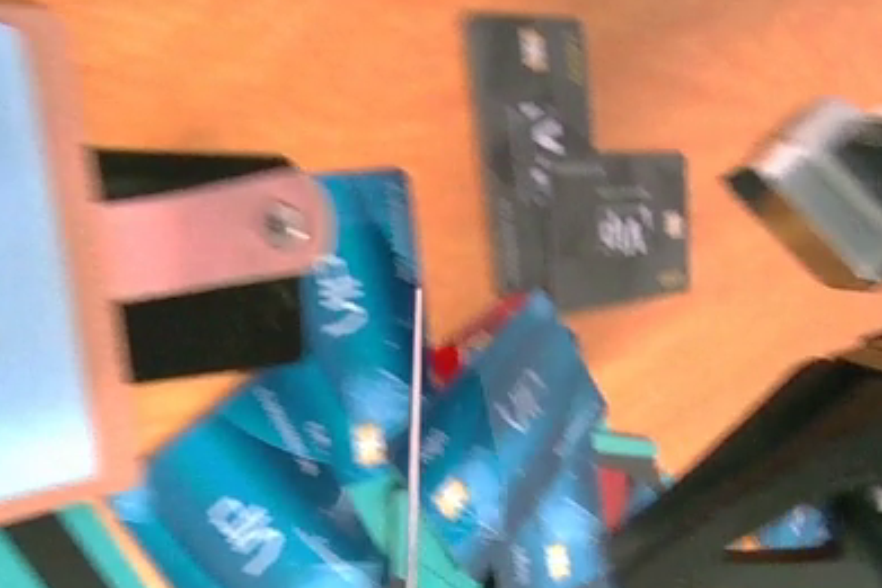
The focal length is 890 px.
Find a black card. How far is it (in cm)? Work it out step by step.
Position in the image: (526, 59)
Edges: (524, 17), (546, 282)
Apparent size = sqrt((546 - 524)**2 + (282 - 17)**2) = 266 px
Physical size ~ 8.4 cm
Depth = focal length * physical size / apparent size = 890 * 8.4 / 266 = 28.1 cm
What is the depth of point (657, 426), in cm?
34.4
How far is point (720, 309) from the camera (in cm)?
36.8
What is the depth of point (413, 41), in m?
0.252
